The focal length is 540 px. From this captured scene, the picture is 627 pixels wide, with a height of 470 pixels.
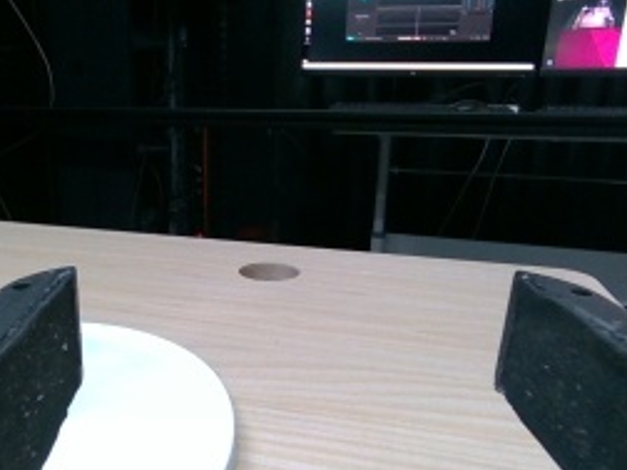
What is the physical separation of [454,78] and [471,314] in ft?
4.81

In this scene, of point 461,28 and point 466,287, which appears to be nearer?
point 466,287

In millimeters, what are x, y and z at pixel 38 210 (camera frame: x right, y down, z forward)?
(-767, -71, 1423)

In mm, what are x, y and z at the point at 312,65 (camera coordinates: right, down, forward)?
(-9, -475, 1556)

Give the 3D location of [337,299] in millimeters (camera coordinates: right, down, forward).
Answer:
(15, 46, 388)

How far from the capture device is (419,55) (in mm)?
1526

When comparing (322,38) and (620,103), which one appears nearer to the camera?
(322,38)

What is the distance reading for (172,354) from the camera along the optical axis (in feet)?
0.87

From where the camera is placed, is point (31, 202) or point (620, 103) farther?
point (620, 103)

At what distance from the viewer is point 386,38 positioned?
151.8 cm

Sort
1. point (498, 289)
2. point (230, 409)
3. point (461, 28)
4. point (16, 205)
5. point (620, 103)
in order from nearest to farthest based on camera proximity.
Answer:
point (230, 409), point (498, 289), point (16, 205), point (461, 28), point (620, 103)

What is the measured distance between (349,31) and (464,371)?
4.519 ft

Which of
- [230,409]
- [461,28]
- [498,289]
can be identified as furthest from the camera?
[461,28]

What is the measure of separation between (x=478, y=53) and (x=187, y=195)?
0.99 meters

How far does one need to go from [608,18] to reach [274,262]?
1.35 m

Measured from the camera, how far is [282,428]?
0.761ft

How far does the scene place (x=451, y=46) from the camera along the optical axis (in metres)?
1.51

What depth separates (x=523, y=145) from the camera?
1792 mm

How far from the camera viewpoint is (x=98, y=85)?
1396 mm

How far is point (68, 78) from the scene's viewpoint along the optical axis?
139.9cm

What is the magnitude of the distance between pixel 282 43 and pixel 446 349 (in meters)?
1.76

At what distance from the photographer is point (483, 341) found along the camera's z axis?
0.33 m

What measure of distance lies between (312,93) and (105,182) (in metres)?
0.84
